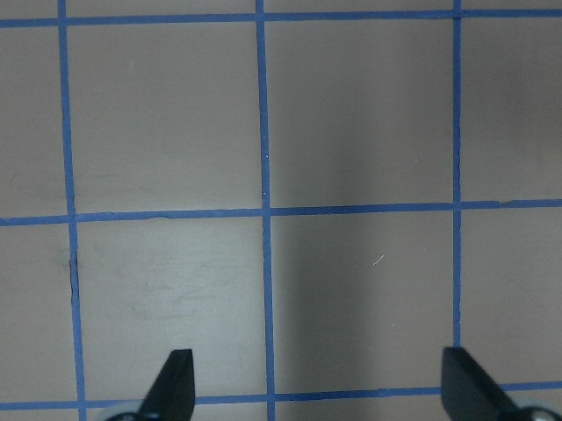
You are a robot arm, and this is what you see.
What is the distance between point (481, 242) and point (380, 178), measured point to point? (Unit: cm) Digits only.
15.4
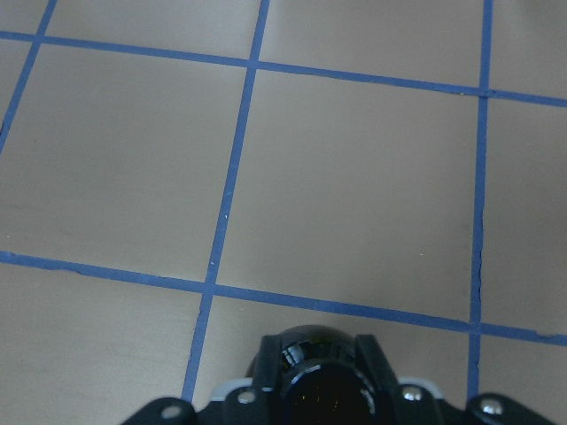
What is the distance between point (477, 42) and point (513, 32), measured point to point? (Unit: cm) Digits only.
4.2
